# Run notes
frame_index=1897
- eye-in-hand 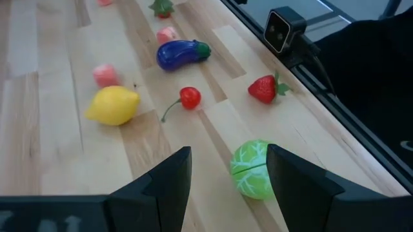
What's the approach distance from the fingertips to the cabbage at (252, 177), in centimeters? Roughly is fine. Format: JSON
{"estimate_cm": 5}
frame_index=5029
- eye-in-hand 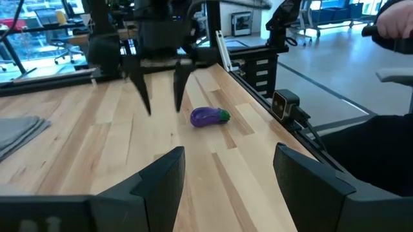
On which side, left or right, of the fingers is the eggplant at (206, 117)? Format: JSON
{"estimate": "left"}
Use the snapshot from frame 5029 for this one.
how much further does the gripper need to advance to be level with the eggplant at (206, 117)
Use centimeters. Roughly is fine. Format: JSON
{"estimate_cm": 28}
